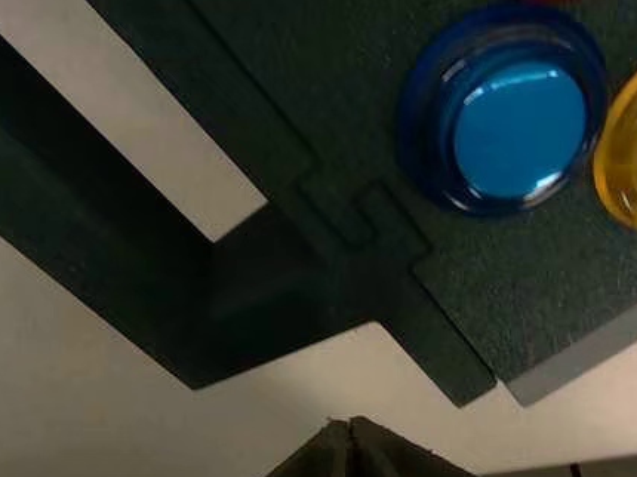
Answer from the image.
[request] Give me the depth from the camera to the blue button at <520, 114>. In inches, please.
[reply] About 3.8 inches from the camera.
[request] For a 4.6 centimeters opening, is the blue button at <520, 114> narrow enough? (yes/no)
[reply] Yes
